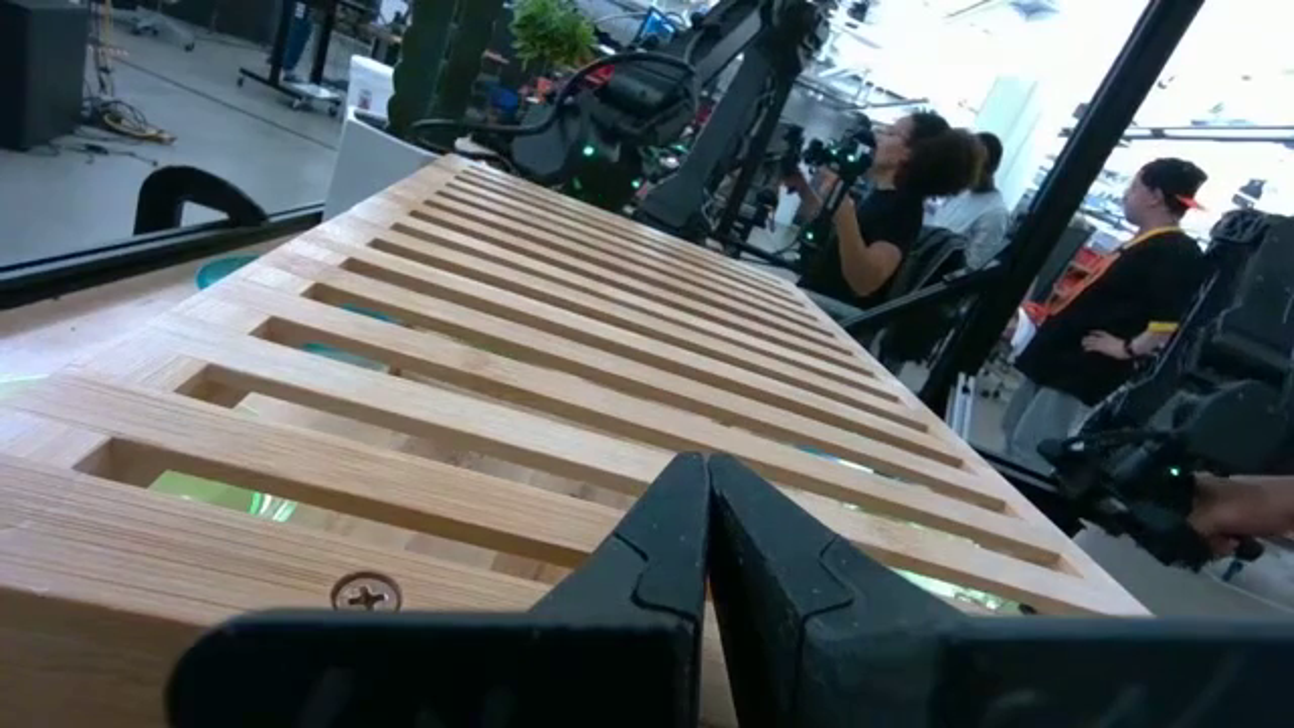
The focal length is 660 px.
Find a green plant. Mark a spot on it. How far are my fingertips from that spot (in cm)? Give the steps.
Where the fingertips would meet: pixel (711, 483), depth ~ 11.0 cm
Green plant: pixel (555, 37), depth ~ 182.0 cm
Forward = object depth - fingertip depth = 182.0 - 11.0 = 171.0 cm
Right of the fingertips ~ -27.8 cm
Down from the fingertips ~ -94.6 cm
Distance = sqrt(forward**2 + right**2 + down**2) = sqrt(171.0**2 + (-27.8)**2 + (-94.6)**2) = 197.4 cm
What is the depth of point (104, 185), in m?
2.799
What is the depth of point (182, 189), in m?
0.574
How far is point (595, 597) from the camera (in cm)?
6.0
